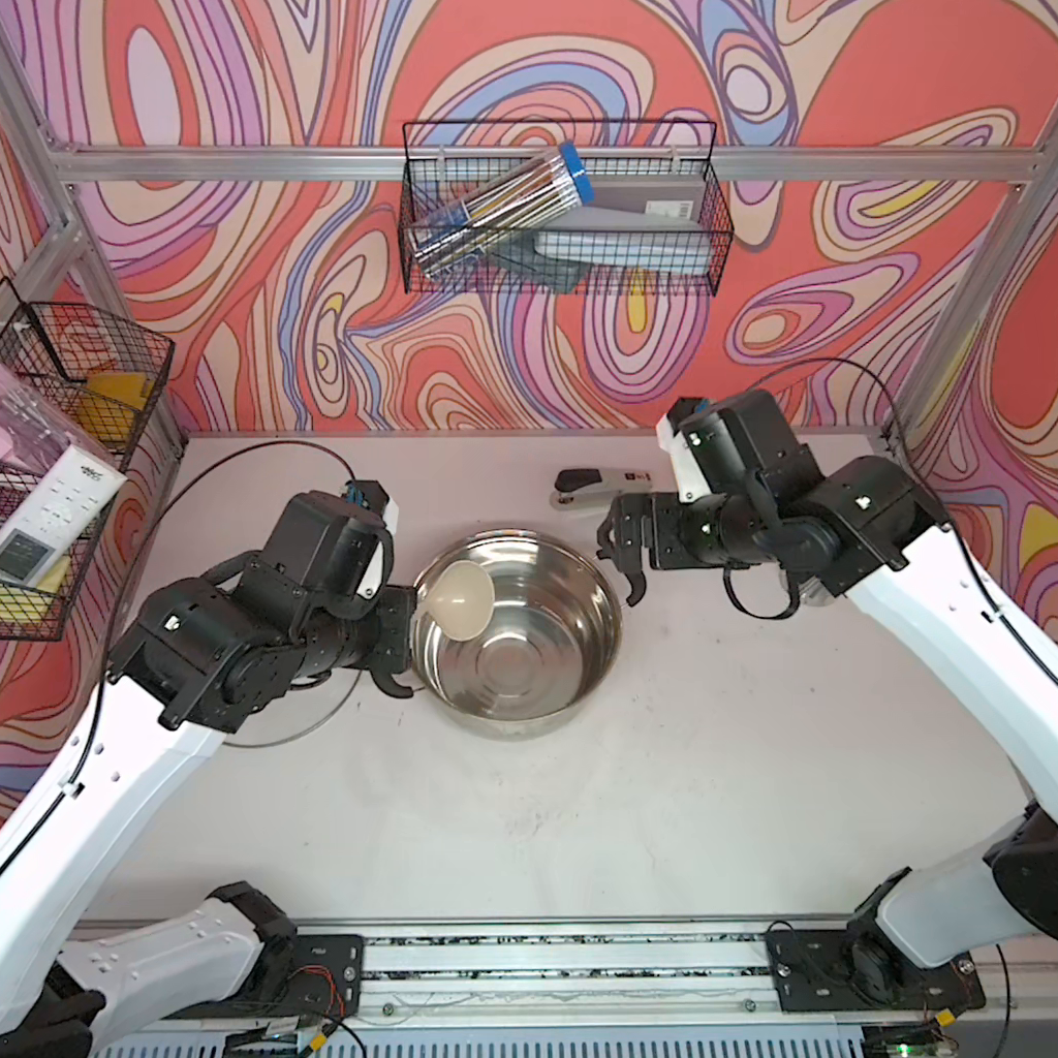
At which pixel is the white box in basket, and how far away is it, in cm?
(647, 222), 90.0 cm
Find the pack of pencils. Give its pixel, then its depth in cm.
(558, 183), 79.1 cm
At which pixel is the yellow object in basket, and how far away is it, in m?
(109, 405), 0.790 m
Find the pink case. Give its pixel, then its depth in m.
(19, 415), 0.734 m
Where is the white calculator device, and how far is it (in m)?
(29, 545), 0.702 m
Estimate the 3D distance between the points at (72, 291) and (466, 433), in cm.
59.1
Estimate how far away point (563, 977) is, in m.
0.760
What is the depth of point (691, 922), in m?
0.799
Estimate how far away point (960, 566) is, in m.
0.458
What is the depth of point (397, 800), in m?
0.863
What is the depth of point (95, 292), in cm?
103.0
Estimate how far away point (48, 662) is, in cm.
91.6
